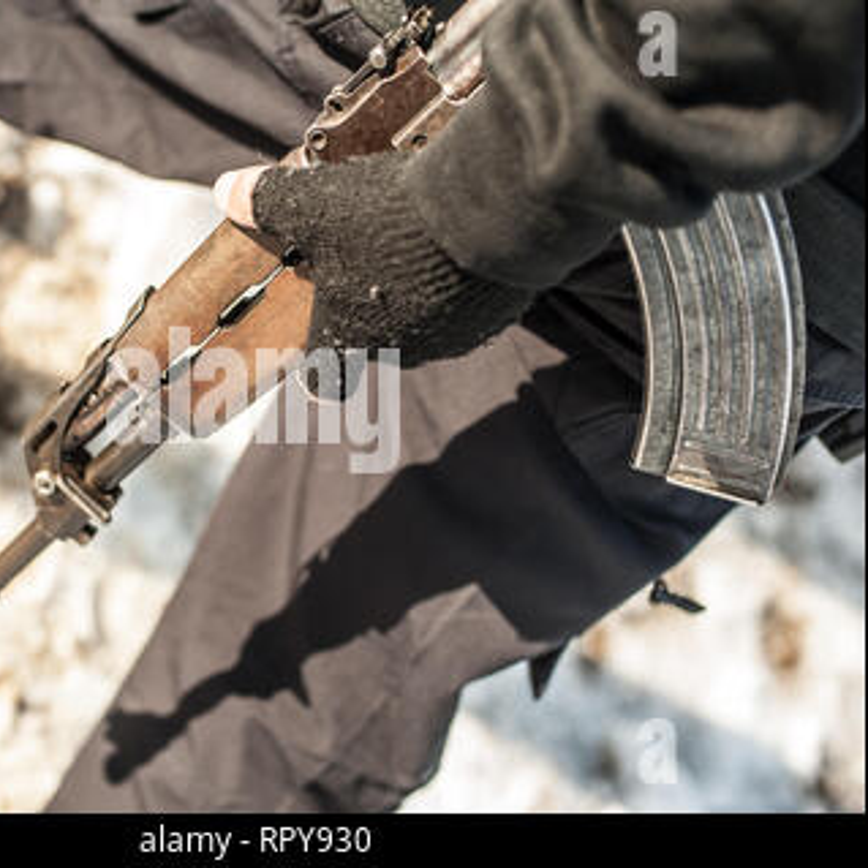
quick q: the spot at pixel (697,292) under 40cm from the cam?
[A] No
[B] Yes

[A]

Depth of the spot at pixel (338,640) minus depth of the spot at pixel (687,254)?
[A] 20cm
[B] 10cm
[C] 5cm

[A]

How far does the camera sit from the gray fingerless glove?
[A] 69cm
[B] 111cm

[A]

